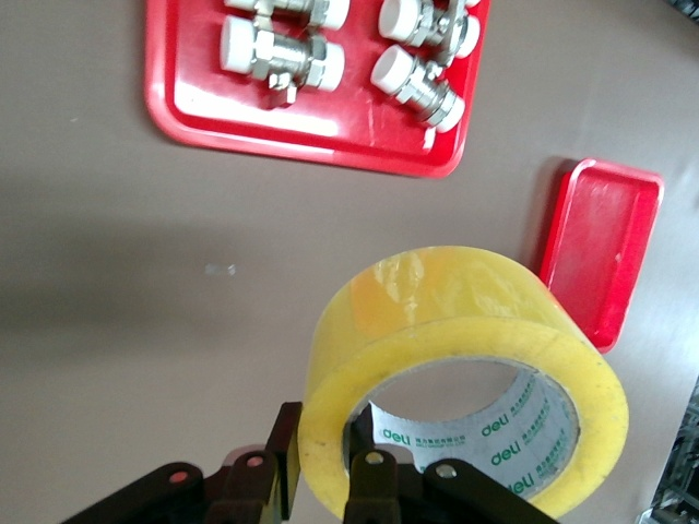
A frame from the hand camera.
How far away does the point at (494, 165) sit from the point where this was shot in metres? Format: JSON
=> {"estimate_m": 0.57}
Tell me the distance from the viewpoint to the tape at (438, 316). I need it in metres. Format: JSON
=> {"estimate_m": 0.12}
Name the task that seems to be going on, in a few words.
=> Picking up or placing a tape roll.
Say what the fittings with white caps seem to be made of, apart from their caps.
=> They seem to be made of shiny metal.
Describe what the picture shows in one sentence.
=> A black gripper holds a large roll of yellow tape over a grey surface, with metal fittings with white caps on a red tray and a smaller empty red tray nearby.
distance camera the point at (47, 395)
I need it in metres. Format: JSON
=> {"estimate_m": 0.38}
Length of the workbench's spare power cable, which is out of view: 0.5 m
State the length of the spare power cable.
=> The spare power cable is 0.5 m long.
